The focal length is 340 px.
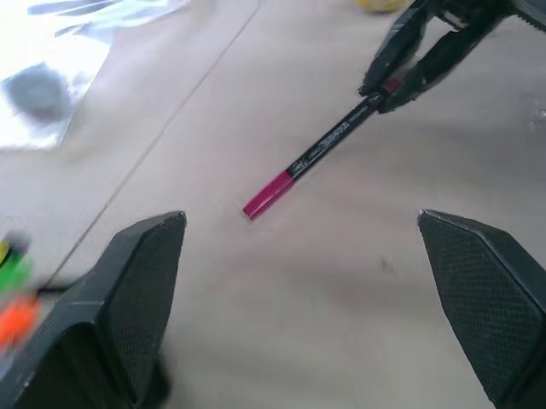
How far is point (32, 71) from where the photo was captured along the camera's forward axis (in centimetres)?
31.7

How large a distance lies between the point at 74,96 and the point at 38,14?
0.153 meters

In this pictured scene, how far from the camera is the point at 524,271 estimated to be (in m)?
0.063

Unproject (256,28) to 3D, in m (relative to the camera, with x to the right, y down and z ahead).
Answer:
(-0.021, -0.213, 0.399)

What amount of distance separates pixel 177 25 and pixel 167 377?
42.8 centimetres

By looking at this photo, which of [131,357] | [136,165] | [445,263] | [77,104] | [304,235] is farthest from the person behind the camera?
[77,104]

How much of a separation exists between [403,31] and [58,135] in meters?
0.302

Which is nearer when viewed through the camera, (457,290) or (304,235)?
(457,290)

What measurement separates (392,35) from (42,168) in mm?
298

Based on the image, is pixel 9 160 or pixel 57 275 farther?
pixel 9 160

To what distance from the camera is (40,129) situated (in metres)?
0.306

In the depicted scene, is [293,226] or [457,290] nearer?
[457,290]

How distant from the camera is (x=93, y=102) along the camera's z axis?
0.351 m

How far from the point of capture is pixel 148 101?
33.5 cm

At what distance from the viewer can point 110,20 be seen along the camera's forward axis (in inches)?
15.17

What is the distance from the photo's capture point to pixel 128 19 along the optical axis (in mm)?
389

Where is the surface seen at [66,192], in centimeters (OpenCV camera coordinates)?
(-16.5, -1.1, 26.6)

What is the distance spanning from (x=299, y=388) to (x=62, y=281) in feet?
0.529

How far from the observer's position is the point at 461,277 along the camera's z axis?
7.9cm

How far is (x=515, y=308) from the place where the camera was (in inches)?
2.40

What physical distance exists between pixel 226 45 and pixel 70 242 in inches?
10.79

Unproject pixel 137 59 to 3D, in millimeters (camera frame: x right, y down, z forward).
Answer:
(-162, -176, 397)

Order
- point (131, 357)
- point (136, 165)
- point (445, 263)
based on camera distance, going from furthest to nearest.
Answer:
point (136, 165) > point (445, 263) > point (131, 357)
